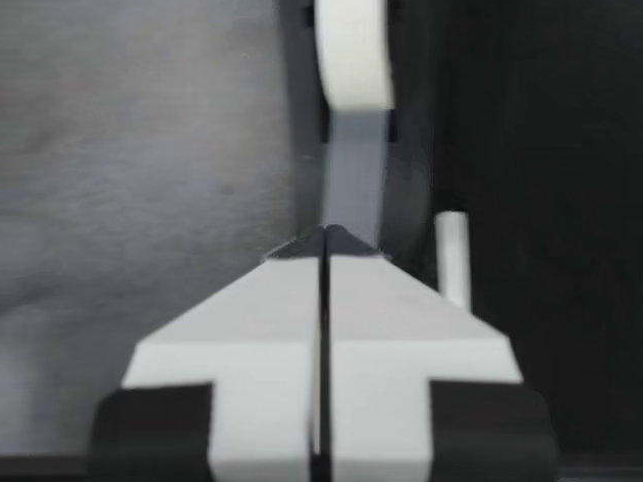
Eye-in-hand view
Comparing point 622,371 and point 99,239, the smaller distance from the camera belongs to point 622,371.
The camera's distance to point 245,41 comes out to 28 centimeters.
The vector from point 99,239 to point 245,41 has a length of 12 centimeters.
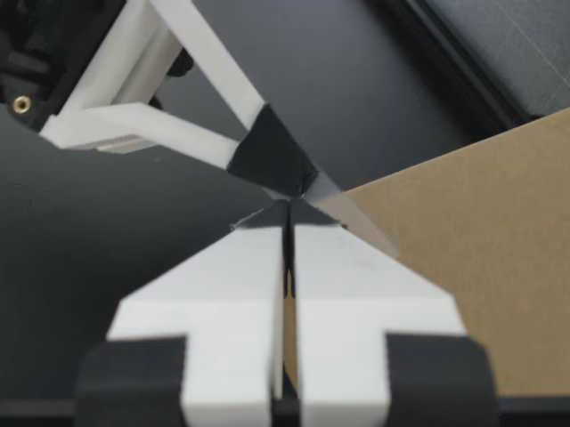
Comparing point 121,199 and point 141,311, the smaller distance from the camera belongs to point 141,311.
The camera's distance to point 386,163 comes out to 35 centimeters.
The vector from point 195,236 to point 549,232 has a length of 20 centimeters.
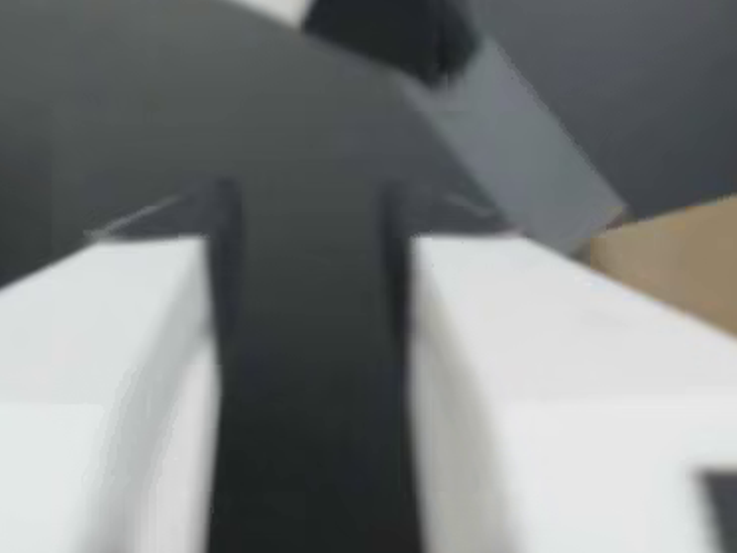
Comparing point 191,4 and point 369,399, the smaller distance from the camera belongs to point 369,399.
The camera's distance to point 244,179 comes out to 45 centimeters.
The vector from point 718,224 to point 244,179 has a length of 20 centimeters.
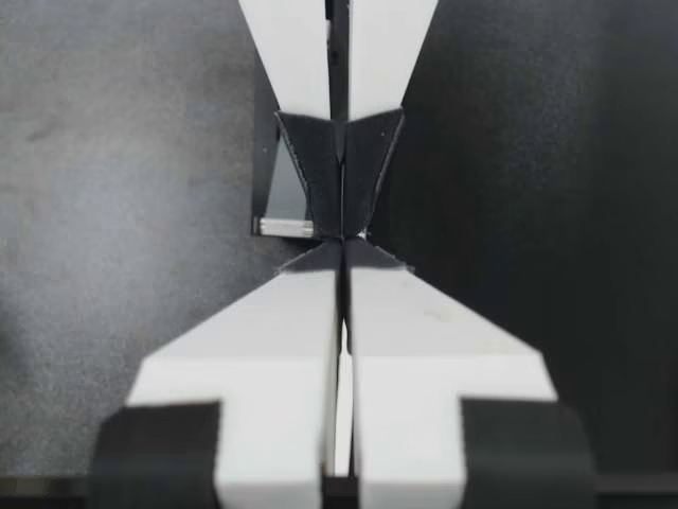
The camera's distance to point 196,260 comes out to 39 centimeters.
The vector from point 196,260 to point 462,214 has a length of 15 centimeters.
